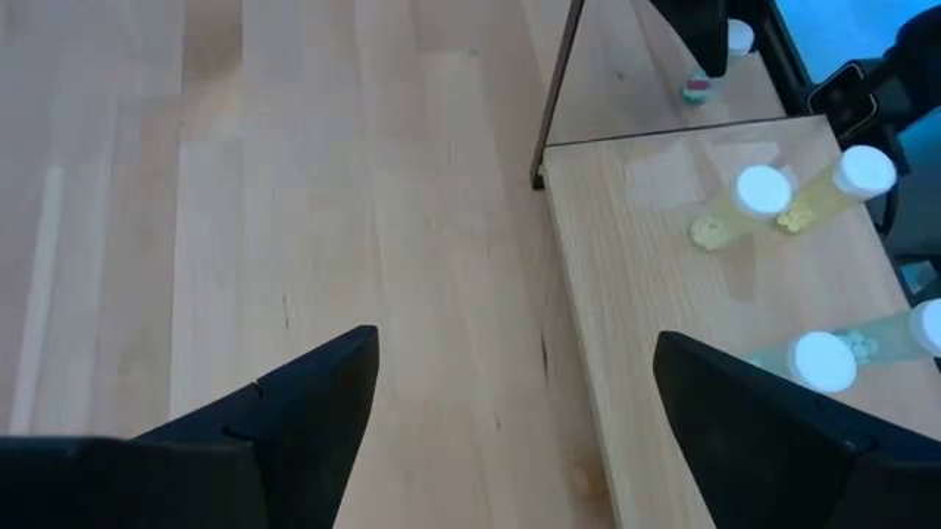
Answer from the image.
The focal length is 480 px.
With image rows numbered from the top starting at zero, is the row number of the bottle at 753,200 smaller than that of the cap at 821,360?
=> yes
If air were blown at the bottle at 753,200 from the outside inward toward the photo's middle, which way would the bottle at 753,200 be pushed, left or right?
=> left
If you index the photo as a matrix with rows counted from the top, does the bottle at 753,200 sit in a later row than the cap at 821,360?
=> no
If the photo were flipped vertically, which side would the cap at 821,360 be on, left or right?
=> right
